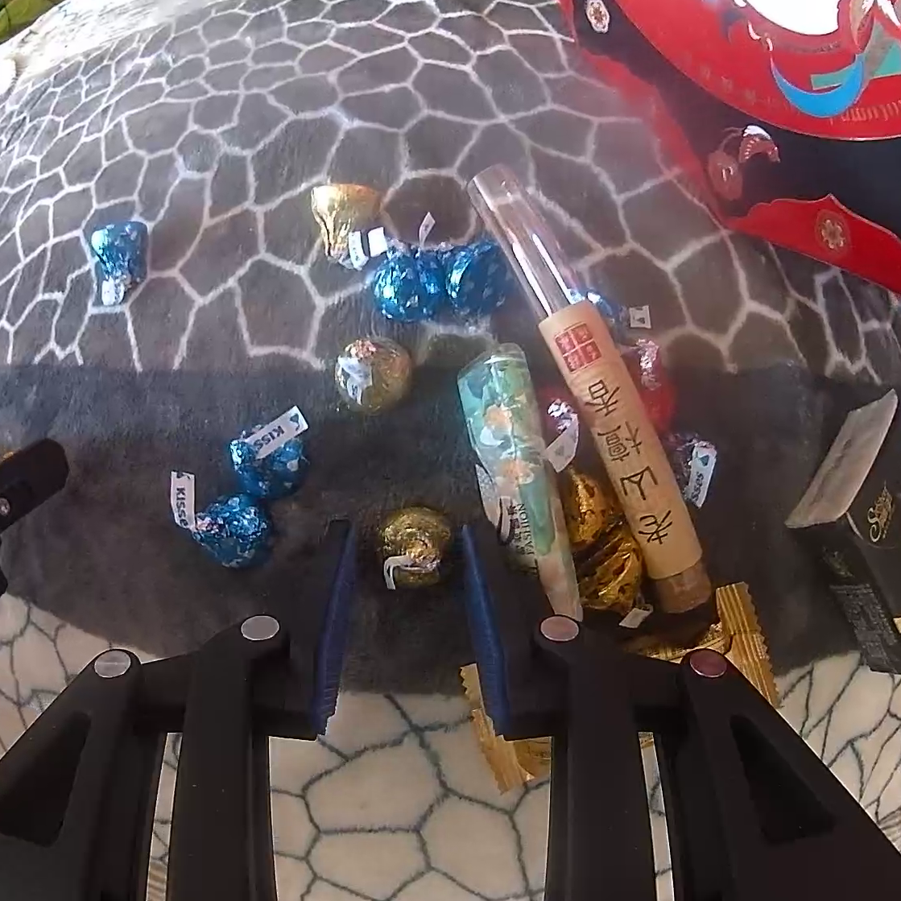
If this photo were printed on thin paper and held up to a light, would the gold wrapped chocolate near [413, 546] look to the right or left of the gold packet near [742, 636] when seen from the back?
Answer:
right
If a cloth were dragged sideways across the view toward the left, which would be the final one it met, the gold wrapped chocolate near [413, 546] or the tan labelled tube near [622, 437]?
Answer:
the gold wrapped chocolate
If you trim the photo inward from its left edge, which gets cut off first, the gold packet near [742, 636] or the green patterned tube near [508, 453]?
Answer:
the green patterned tube
